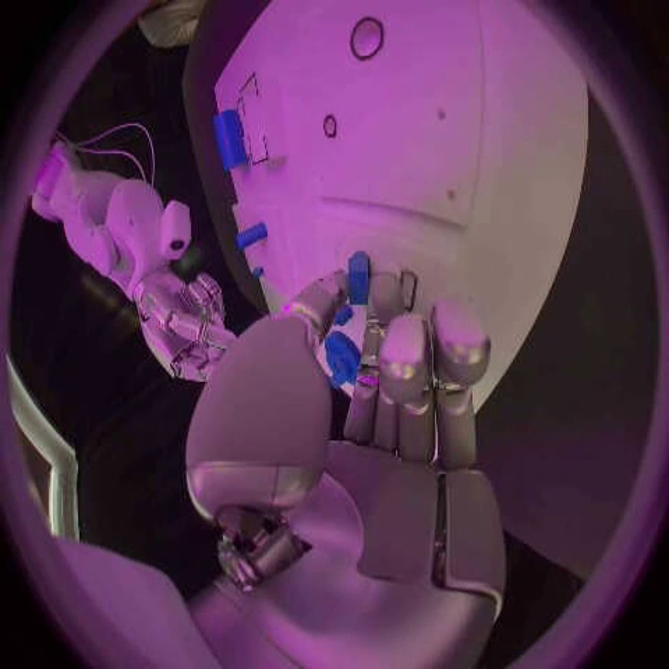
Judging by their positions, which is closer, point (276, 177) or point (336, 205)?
point (336, 205)

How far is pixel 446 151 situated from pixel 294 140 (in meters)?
0.126

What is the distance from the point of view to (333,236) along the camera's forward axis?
149 millimetres

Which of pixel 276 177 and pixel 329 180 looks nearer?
pixel 329 180

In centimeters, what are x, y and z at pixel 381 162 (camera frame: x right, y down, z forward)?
(2.4, -7.9, 8.8)

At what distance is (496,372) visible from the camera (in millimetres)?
100

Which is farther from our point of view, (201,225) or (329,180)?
(201,225)

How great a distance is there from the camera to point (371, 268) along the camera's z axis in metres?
0.135

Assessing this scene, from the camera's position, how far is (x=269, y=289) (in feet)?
1.024

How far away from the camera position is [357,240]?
134 mm

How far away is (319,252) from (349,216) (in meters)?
0.051

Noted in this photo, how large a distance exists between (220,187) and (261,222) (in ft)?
0.674

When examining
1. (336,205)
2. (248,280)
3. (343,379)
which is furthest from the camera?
(248,280)

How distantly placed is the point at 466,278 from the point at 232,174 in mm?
339

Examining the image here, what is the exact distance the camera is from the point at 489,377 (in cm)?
10.5

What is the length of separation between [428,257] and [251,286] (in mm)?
407

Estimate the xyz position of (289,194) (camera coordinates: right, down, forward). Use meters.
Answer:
(-0.048, -0.113, 0.165)

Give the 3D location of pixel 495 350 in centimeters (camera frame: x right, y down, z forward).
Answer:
(9.9, 0.7, 9.5)

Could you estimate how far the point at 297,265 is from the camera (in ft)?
0.691

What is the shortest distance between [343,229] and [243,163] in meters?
0.169

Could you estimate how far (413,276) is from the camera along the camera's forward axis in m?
0.110

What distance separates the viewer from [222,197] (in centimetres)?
31.0

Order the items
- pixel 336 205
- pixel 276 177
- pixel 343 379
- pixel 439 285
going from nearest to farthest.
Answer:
1. pixel 439 285
2. pixel 336 205
3. pixel 276 177
4. pixel 343 379
